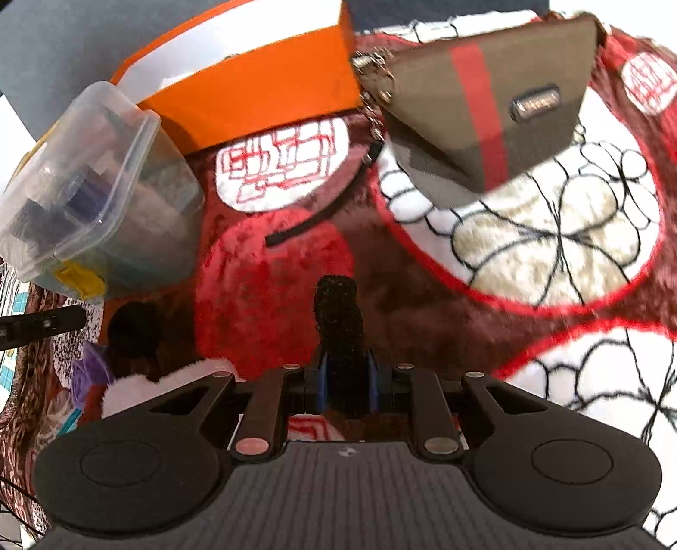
**What distance is point x=600, y=212 from the camera at? No need to be exact. Tell me briefly.**
Roughly 199 mm from the viewpoint.

**What distance is point x=337, y=142 from the camera at? No need to be exact. Tell me briefly.**
Roughly 303 mm from the viewpoint.

**What distance is point x=513, y=38 from the camera at? No need to be exact. Tell me briefly.**
Roughly 143 mm from the viewpoint.

**What distance is point x=102, y=360 from the camera at? No need to be exact. Tell me briefly.**
Roughly 242 mm from the viewpoint.

**What distance is point x=129, y=65 from the camera at? No need to be exact. Tell me briefly.**
Roughly 324 mm from the viewpoint.

**What distance is point x=402, y=259 from the camera at? No need to be exact. Tell me briefly.**
Roughly 236 mm from the viewpoint.

**What's the distance from my viewpoint to point x=529, y=273? No need to be exact. Answer in a sentence.**
It's about 203 mm away.

